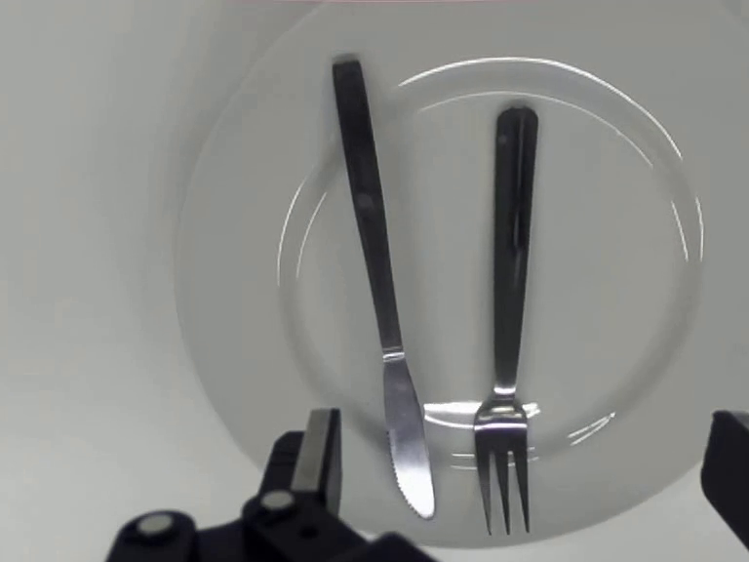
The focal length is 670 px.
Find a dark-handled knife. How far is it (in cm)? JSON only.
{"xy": [367, 195], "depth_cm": 25.4}
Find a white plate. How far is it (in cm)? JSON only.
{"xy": [612, 302], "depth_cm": 29.7}
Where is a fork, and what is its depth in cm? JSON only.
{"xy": [512, 215], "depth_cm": 27.4}
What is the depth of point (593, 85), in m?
0.26
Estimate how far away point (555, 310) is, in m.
0.30
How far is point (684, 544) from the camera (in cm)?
36.7
